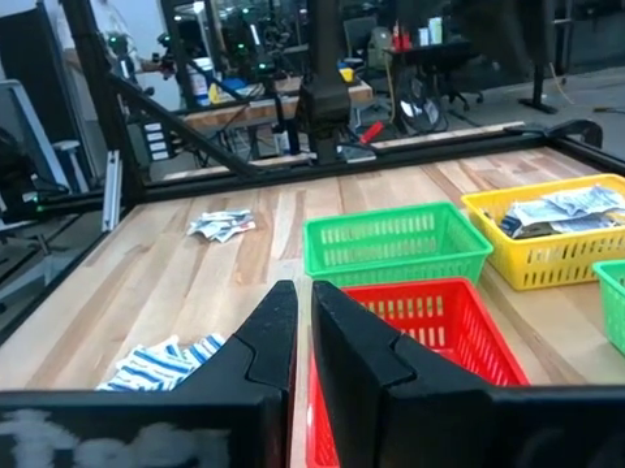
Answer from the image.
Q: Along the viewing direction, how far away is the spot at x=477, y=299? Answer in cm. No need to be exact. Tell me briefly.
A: About 29 centimetres from the camera.
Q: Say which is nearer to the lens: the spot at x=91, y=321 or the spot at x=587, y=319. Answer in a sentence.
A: The spot at x=587, y=319 sits closer.
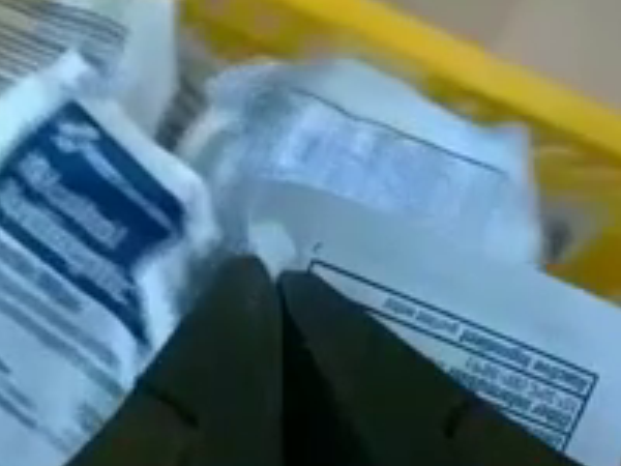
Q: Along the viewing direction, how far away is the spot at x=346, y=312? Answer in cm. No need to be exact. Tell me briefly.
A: About 10 centimetres from the camera.
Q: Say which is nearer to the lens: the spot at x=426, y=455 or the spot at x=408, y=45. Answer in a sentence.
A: The spot at x=426, y=455 sits closer.
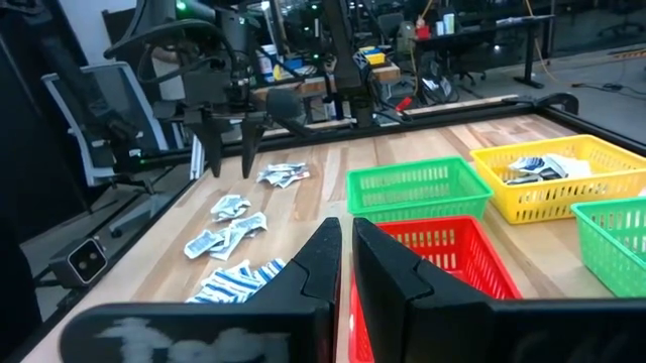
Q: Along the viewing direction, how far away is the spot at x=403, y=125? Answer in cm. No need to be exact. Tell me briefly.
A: About 74 centimetres from the camera.
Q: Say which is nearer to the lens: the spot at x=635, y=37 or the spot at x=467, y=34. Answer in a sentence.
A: The spot at x=467, y=34 sits closer.
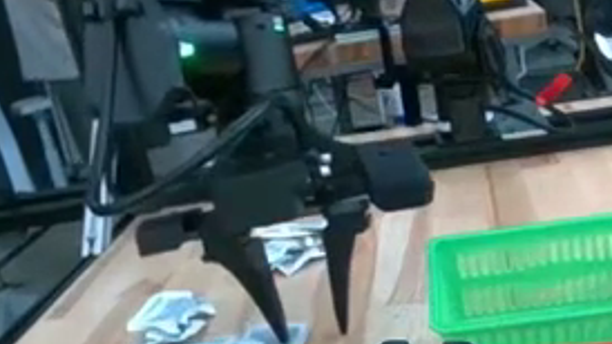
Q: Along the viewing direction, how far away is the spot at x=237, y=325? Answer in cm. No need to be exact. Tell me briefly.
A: About 50 centimetres from the camera.
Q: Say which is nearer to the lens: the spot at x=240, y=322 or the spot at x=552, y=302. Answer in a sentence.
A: The spot at x=552, y=302 sits closer.
